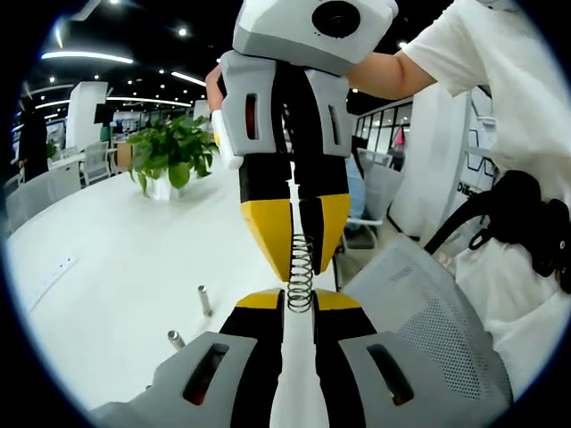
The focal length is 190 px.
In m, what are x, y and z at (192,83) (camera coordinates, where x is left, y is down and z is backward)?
(3.069, -3.828, -4.214)

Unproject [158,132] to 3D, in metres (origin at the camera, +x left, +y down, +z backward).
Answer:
(0.441, -0.250, -0.467)

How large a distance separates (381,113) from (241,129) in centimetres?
575.6

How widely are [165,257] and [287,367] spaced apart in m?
0.316

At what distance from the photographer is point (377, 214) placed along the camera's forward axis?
1.181m

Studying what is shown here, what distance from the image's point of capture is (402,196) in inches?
101.48

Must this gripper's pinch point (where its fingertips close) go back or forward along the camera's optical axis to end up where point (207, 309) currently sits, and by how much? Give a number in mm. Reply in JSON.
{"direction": "forward", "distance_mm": 114}

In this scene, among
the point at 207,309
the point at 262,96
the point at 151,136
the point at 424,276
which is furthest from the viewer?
the point at 151,136

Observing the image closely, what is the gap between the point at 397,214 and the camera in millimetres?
2740

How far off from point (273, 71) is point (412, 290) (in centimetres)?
27.9

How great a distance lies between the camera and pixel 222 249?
0.396 m

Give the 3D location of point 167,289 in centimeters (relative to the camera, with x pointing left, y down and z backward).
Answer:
(21.7, 14.0, -25.2)

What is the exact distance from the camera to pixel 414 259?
22.0 cm

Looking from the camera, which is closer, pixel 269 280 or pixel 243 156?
pixel 243 156

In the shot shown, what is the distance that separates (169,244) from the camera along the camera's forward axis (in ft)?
1.184

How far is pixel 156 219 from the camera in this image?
440 mm

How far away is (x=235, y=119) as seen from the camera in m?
0.076

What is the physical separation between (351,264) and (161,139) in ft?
4.339

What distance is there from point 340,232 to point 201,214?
52.1 centimetres

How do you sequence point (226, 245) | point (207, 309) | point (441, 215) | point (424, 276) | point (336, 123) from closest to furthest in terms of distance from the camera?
point (336, 123)
point (424, 276)
point (207, 309)
point (226, 245)
point (441, 215)

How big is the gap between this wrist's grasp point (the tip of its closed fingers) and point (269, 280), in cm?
23.6

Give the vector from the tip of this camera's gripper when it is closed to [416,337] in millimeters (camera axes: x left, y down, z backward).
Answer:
(-150, 102, -40)

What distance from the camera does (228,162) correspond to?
0.079 m

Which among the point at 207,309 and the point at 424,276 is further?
the point at 207,309

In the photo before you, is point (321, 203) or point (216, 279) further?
point (216, 279)

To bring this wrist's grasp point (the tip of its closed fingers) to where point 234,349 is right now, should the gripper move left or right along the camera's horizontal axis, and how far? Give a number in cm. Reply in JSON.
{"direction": "left", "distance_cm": 2.3}

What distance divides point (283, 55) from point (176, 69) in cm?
572.9
